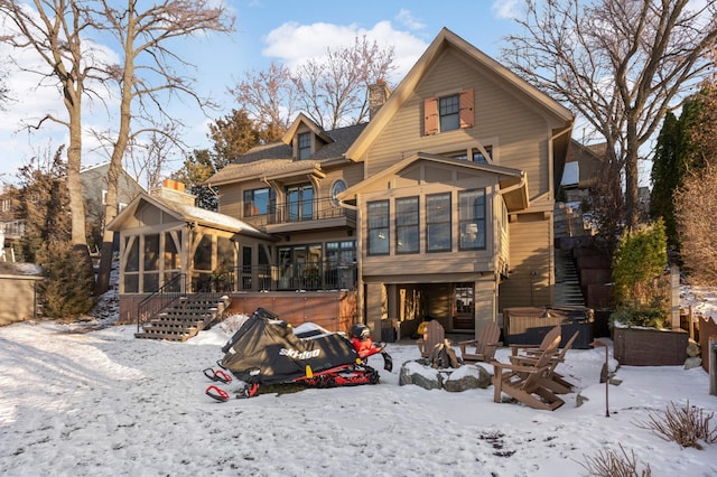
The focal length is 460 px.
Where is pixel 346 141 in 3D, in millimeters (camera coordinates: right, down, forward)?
(-533, -4391, 20688)

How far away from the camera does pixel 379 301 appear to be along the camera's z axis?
13.9m

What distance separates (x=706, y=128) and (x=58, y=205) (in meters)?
30.8

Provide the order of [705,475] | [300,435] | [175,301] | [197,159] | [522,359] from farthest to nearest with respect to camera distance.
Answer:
[197,159], [175,301], [522,359], [300,435], [705,475]

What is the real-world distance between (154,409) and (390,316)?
8.59 meters

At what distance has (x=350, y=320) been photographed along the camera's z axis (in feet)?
46.2

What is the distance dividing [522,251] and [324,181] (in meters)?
8.56

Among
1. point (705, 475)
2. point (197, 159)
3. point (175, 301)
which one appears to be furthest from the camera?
point (197, 159)

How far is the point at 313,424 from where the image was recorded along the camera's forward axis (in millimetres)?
5695

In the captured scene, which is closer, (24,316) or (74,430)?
(74,430)

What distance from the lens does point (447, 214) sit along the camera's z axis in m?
13.1

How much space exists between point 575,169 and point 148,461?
31270 mm

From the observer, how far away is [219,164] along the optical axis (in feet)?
109

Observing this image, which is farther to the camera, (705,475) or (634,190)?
(634,190)

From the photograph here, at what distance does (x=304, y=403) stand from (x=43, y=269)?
1766cm

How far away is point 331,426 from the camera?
222 inches

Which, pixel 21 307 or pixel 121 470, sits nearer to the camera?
pixel 121 470

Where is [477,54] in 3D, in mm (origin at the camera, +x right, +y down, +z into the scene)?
(4108, -6345, 15719)

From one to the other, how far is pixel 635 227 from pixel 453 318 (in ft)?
24.2

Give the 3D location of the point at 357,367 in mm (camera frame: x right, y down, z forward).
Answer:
(-10, 2289, 8078)

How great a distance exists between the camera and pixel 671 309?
911 centimetres

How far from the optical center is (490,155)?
53.0 feet

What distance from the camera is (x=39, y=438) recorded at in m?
5.49
